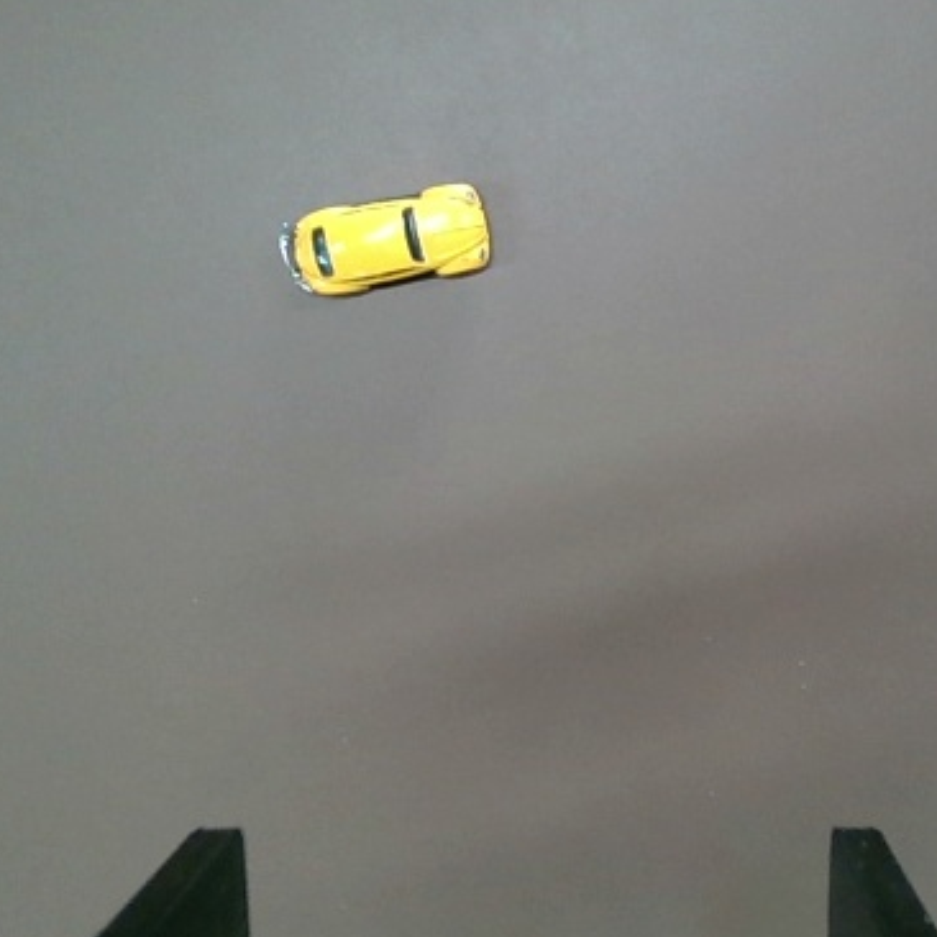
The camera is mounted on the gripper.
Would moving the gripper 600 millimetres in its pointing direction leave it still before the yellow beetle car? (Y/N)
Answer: N
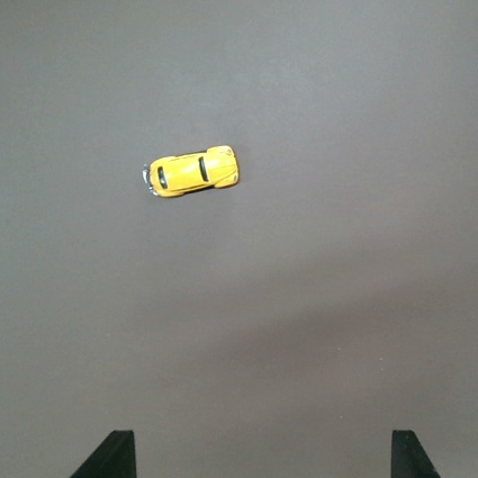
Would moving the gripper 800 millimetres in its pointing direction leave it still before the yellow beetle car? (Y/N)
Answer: N
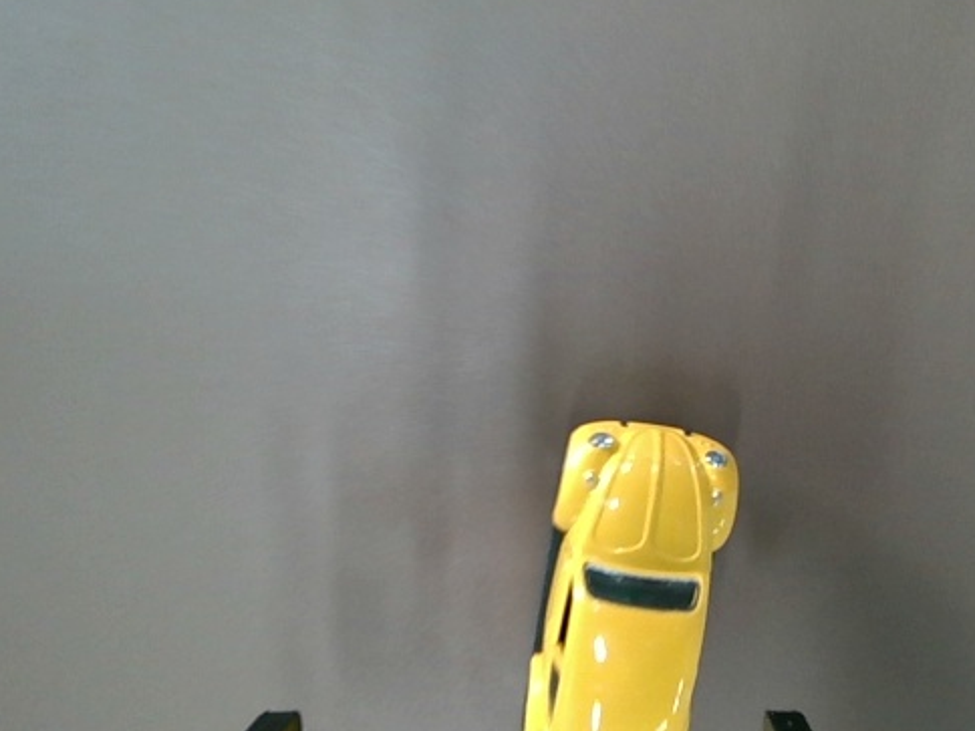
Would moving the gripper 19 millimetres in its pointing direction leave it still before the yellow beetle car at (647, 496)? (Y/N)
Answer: Y
